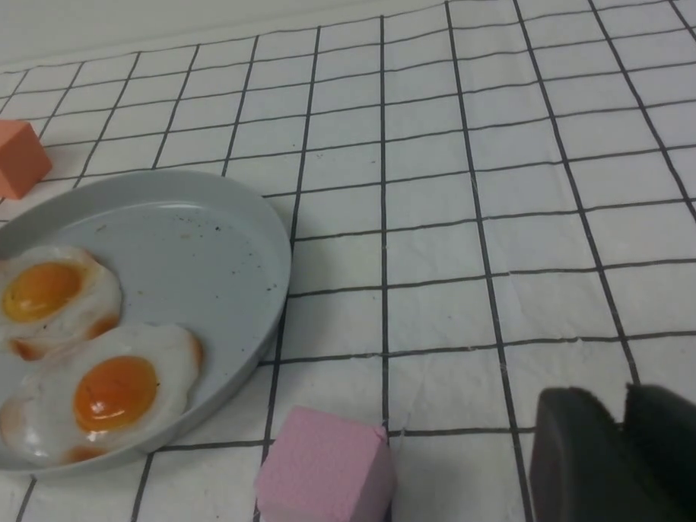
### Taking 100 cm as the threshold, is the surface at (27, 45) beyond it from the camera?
nope

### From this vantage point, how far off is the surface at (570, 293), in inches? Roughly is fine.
12

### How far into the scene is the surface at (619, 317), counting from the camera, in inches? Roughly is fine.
11

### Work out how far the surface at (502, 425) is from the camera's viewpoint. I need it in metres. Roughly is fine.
0.26

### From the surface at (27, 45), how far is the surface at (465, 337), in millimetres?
472

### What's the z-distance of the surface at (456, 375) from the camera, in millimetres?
280

